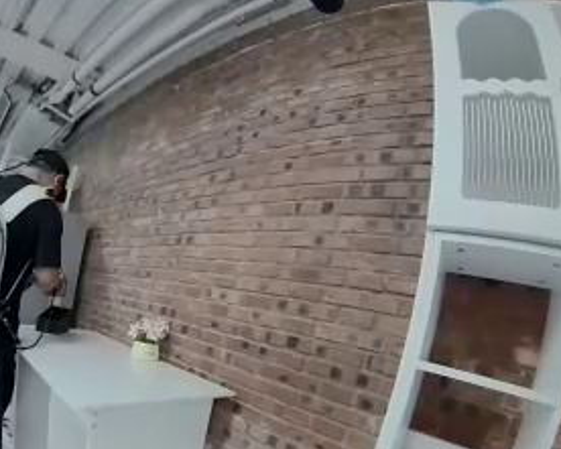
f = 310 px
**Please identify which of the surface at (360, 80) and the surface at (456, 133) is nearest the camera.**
surface at (456, 133)

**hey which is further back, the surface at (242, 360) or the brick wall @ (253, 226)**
brick wall @ (253, 226)

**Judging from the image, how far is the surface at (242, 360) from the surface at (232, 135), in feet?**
3

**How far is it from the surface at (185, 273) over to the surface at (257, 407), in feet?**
2

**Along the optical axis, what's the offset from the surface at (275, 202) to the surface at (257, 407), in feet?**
-1

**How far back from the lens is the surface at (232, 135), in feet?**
5

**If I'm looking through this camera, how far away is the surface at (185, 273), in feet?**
4

